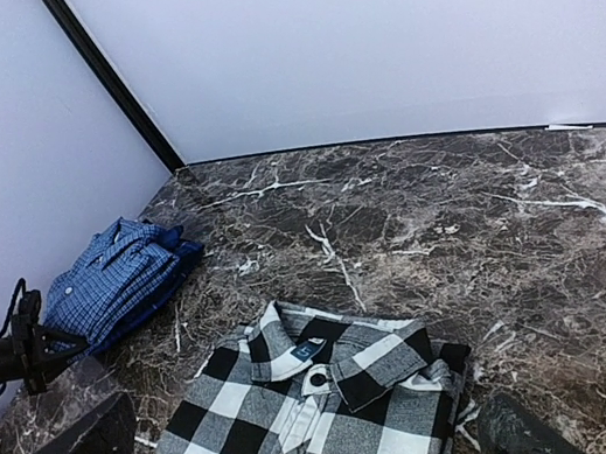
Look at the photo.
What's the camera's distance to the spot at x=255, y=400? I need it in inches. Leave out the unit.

12.5

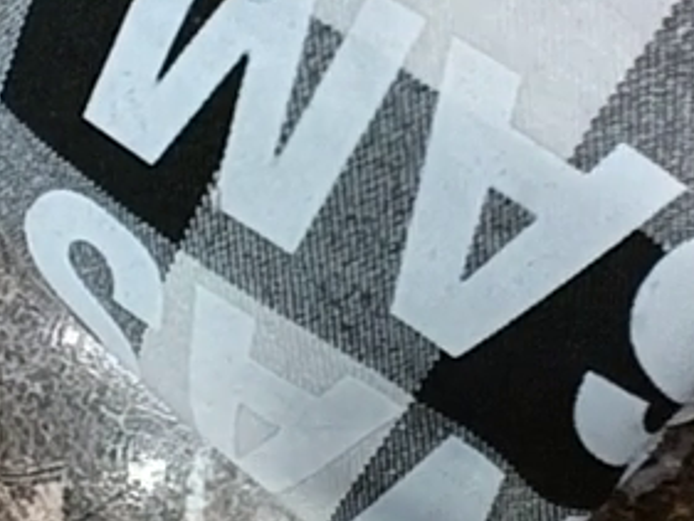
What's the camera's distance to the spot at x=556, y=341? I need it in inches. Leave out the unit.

4.0

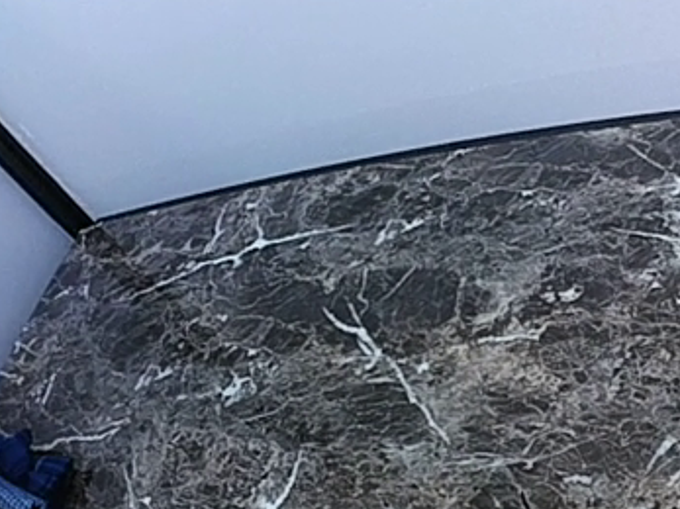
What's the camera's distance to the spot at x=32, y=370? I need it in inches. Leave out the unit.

27.3

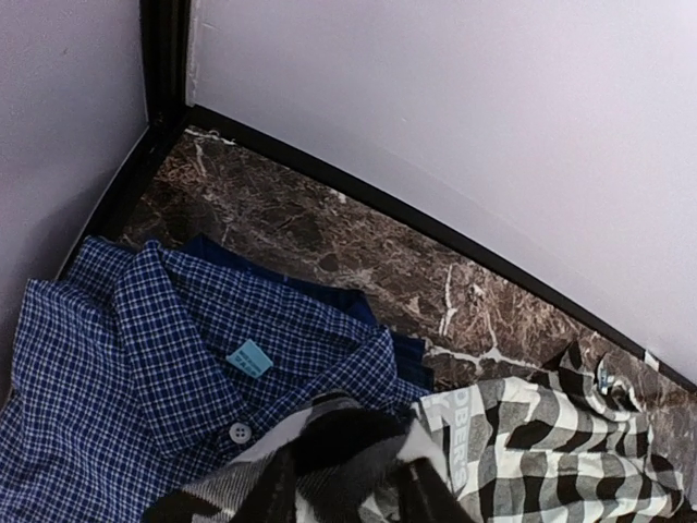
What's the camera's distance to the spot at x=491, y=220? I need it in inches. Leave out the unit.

13.9

